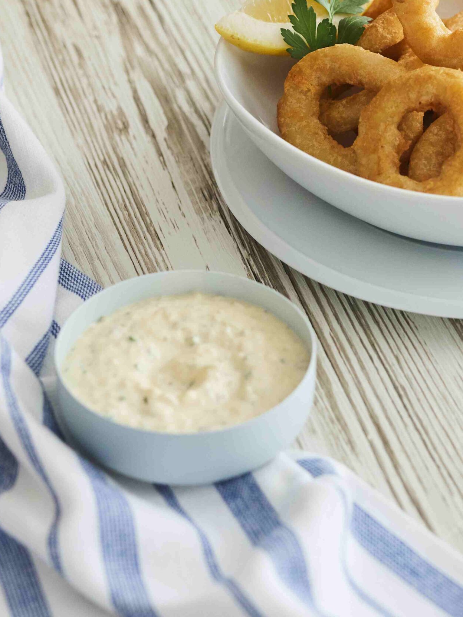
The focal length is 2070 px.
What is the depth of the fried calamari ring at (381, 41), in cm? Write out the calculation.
Endpoints: (400, 21), (322, 123)
Physical span ~ 4.7 cm
Apparent span = sqrt((400 - 322)**2 + (123 - 21)**2) = 128 px
Depth = focal length * physical span / apparent span = 2070 * 4.7 / 128 = 76.0 cm
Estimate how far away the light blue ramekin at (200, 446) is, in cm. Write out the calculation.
Endpoints: (56, 376), (316, 376)
Physical span ~ 7.9 cm
Apparent span = 316 - 56 = 260 px
Depth = focal length * physical span / apparent span = 2070 * 7.9 / 260 = 62.9 cm
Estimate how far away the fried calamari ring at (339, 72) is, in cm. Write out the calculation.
Endpoints: (359, 47), (306, 152)
Physical span ~ 4.2 cm
Apparent span = sqrt((359 - 306)**2 + (152 - 47)**2) = 118 px
Depth = focal length * physical span / apparent span = 2070 * 4.2 / 118 = 73.7 cm
